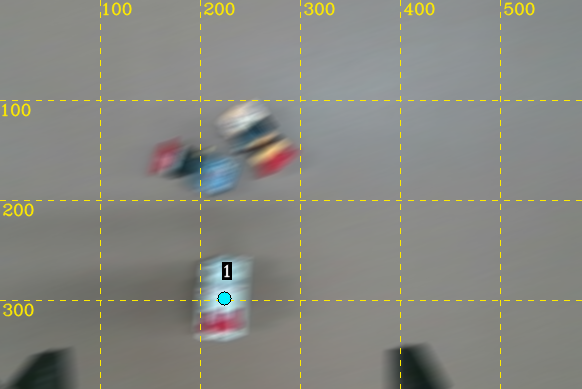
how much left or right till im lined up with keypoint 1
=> It comes to 0.027 metres left.
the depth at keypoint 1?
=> The depth is 0.535 metres.
